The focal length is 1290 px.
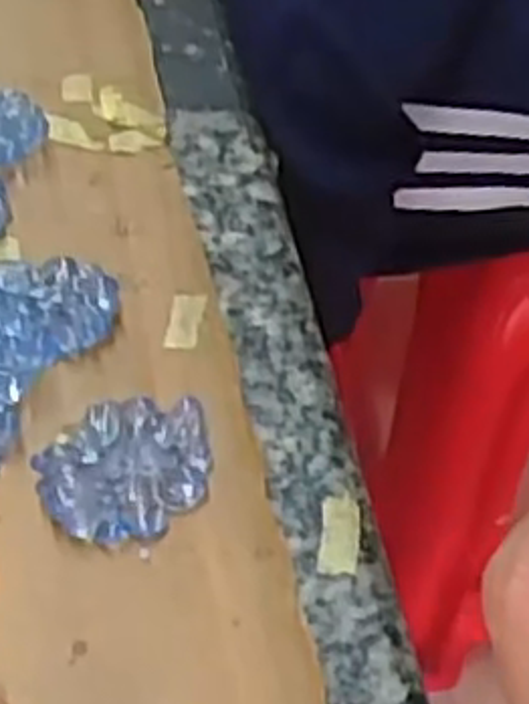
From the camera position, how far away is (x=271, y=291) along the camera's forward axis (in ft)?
1.02

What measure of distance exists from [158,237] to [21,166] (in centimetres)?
4.1

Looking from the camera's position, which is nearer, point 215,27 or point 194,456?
point 194,456

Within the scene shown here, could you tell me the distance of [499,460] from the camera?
835 mm

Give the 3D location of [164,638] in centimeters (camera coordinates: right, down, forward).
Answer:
(-2.0, 5.7, 25.2)

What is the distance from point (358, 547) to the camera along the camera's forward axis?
270 mm

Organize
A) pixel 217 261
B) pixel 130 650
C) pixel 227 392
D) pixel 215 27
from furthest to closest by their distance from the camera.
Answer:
pixel 215 27 > pixel 217 261 > pixel 227 392 > pixel 130 650

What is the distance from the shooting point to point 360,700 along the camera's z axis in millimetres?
250

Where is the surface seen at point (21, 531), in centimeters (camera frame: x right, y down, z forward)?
(-5.1, 3.8, 26.6)

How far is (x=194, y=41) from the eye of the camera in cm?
36.4

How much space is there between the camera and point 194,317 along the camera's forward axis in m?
0.30

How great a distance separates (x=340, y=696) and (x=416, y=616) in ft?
2.45

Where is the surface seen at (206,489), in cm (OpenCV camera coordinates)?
(-1.2, 2.9, 27.2)

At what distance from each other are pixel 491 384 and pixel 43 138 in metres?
0.52

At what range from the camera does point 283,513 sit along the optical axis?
0.28 m

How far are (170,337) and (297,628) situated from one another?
0.08m

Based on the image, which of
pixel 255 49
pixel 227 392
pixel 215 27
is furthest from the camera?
pixel 255 49

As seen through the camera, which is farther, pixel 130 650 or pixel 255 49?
pixel 255 49

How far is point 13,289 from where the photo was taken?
30.1 cm

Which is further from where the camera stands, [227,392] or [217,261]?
[217,261]

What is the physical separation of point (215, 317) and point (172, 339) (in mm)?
12

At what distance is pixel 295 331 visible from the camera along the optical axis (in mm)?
304
